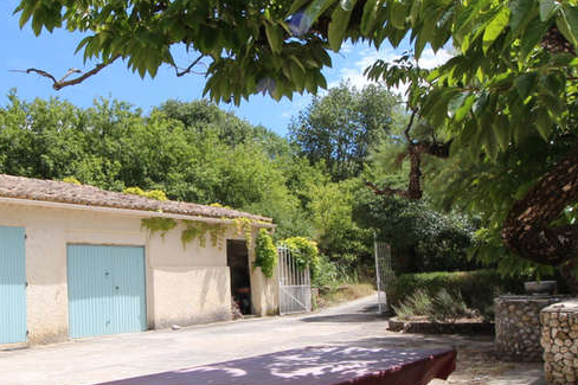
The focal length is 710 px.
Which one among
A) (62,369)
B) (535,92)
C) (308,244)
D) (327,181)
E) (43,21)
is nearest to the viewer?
(535,92)

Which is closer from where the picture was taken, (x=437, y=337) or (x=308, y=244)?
(x=437, y=337)

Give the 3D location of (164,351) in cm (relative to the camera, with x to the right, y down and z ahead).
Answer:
(-216, 273, 1179)

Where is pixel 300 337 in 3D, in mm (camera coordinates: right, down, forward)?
(172, 2831, 13777)

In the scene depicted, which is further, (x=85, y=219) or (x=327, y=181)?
(x=327, y=181)

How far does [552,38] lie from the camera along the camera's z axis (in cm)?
398

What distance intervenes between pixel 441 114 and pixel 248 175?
25.9m

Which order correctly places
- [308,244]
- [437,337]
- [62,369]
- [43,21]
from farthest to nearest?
[308,244] > [437,337] > [62,369] > [43,21]

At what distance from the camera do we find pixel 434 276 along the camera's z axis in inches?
687

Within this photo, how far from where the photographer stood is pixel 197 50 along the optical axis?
3.94 metres

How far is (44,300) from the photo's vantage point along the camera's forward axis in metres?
13.6

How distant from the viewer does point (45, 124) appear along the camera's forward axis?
89.2 feet

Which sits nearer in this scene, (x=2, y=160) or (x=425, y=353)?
(x=425, y=353)

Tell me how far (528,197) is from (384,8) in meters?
1.07

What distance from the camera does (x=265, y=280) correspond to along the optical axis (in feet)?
69.5

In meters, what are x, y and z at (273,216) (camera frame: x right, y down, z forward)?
(-0.74, 0.97, 28.22)

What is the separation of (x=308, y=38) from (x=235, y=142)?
42.3m

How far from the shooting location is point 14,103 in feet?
90.1

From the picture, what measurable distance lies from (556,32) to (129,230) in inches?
526

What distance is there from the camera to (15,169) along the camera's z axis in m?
26.1

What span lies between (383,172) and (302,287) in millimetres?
5226

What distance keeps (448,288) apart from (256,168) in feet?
45.1

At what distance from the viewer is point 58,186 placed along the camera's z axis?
51.6 feet
